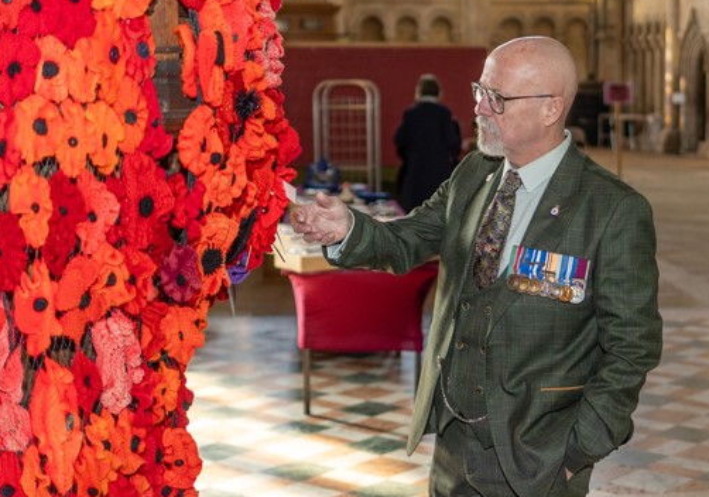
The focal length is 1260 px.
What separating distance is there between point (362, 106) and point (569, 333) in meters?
8.87

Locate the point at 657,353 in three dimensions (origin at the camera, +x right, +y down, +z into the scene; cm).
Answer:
(58, 20, 239)

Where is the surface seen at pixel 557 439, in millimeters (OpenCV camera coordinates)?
(385, 363, 2400)

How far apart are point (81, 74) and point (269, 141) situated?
1.25 ft

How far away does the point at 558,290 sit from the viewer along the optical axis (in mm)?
2411

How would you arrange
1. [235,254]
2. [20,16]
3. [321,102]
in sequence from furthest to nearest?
1. [321,102]
2. [235,254]
3. [20,16]

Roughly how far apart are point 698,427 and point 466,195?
10.3 feet

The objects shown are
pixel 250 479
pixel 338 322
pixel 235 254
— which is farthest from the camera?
pixel 338 322

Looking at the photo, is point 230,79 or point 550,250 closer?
point 230,79

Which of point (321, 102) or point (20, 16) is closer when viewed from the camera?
point (20, 16)

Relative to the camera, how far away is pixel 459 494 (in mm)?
2565

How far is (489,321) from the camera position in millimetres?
2465

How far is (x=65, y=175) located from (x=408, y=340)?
163 inches

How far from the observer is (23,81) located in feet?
5.28

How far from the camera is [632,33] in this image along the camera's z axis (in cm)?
2980

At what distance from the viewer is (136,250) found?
172 cm

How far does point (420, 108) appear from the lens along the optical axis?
366 inches

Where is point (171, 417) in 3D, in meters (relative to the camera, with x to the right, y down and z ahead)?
(-0.27, 0.25, 1.91)

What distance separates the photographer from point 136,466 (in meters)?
1.77

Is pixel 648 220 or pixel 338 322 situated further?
pixel 338 322

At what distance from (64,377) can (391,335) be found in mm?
4077

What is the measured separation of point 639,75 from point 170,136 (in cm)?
2884

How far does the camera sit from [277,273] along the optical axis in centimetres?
959
